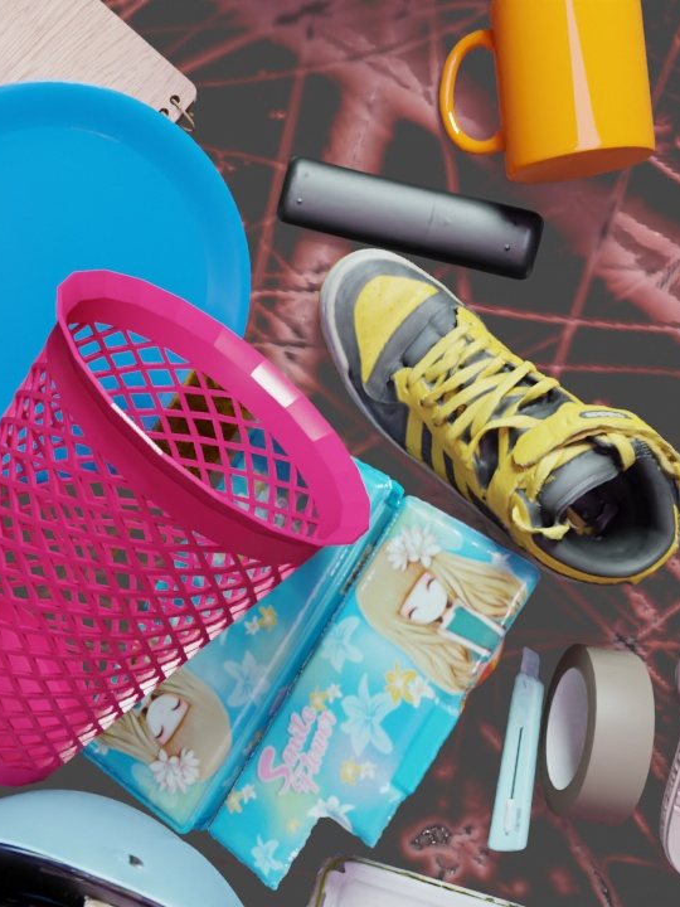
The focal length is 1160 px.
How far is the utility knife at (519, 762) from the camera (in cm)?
67.3
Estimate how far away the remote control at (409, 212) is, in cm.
66.7
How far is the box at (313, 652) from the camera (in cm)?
63.6
